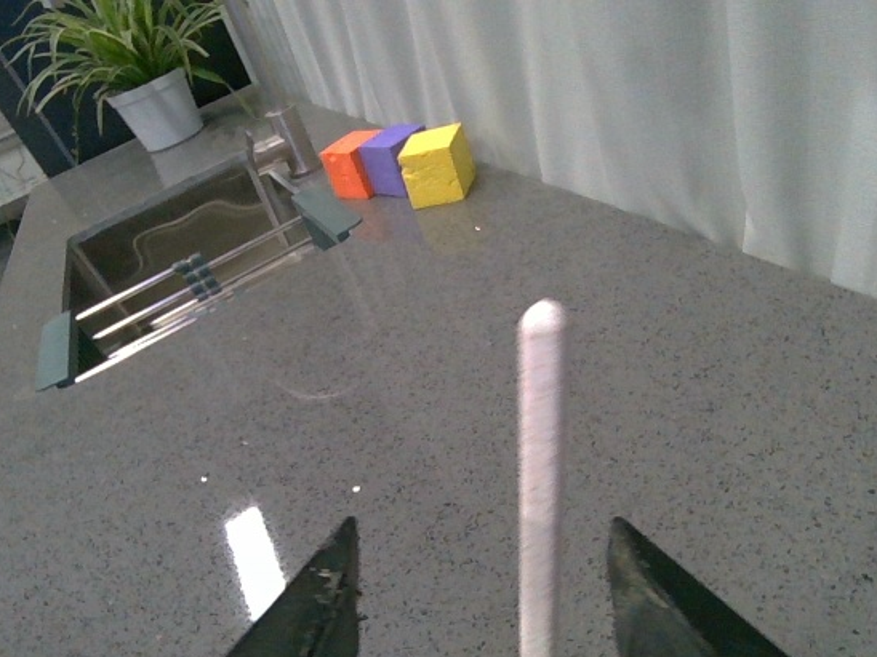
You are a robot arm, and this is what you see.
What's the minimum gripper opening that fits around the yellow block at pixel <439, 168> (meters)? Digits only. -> 0.074
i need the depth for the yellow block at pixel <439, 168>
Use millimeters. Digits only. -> 641
